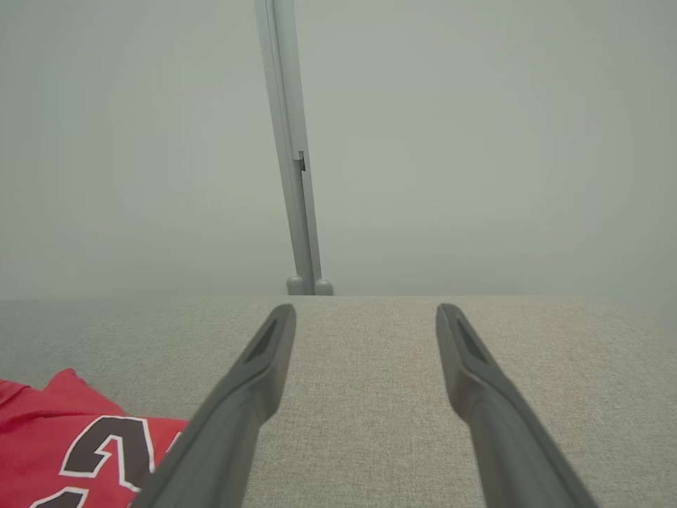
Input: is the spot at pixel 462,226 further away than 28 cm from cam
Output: yes
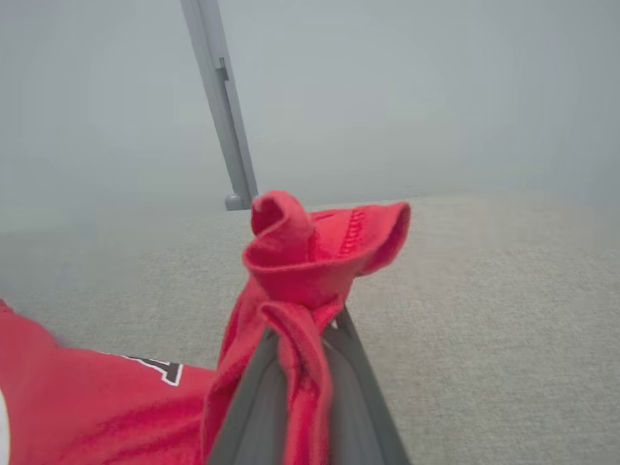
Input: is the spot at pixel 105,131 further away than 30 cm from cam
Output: yes
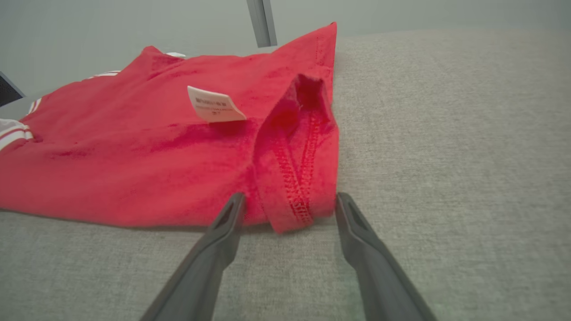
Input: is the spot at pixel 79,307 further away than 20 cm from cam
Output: no
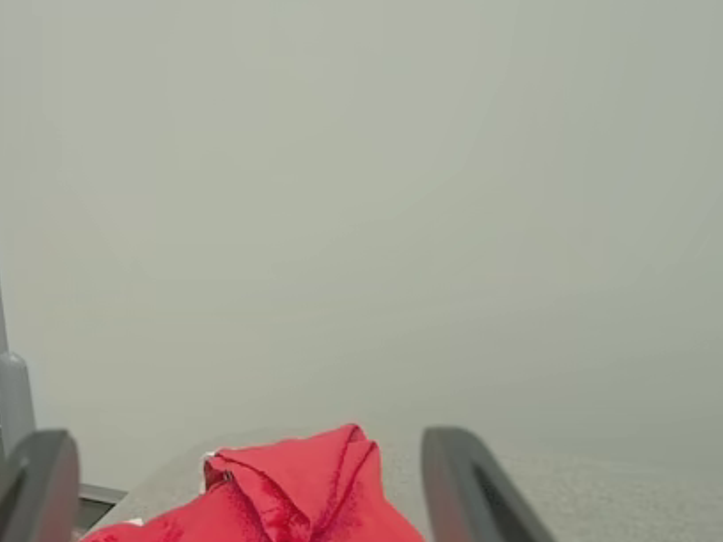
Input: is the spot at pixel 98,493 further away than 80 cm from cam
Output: yes
